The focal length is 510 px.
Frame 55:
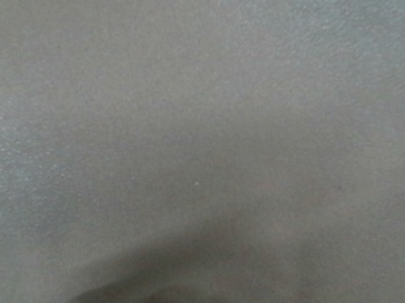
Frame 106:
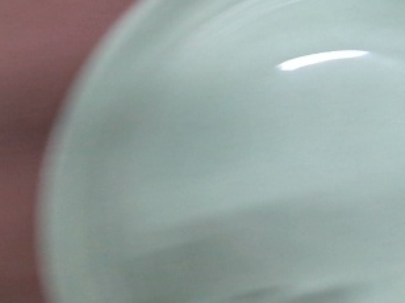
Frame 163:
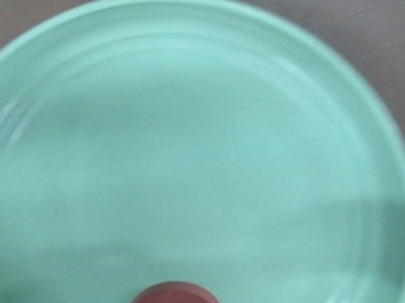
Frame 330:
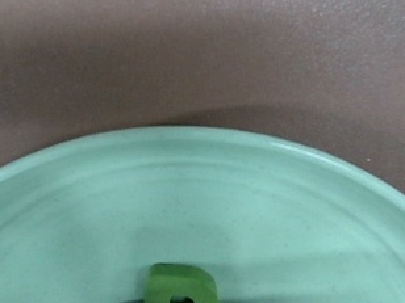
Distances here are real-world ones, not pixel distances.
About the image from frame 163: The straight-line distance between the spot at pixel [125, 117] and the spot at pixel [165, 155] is 0.9 in.
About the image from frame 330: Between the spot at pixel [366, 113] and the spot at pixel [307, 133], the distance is 0.7 in.
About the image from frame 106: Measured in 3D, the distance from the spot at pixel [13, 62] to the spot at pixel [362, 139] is 4.8 in.
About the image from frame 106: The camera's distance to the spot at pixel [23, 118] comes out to 7.1 in.
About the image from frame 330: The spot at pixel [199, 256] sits 6.1 in from the camera.
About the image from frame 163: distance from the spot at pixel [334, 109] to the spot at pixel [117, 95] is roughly 3.5 in
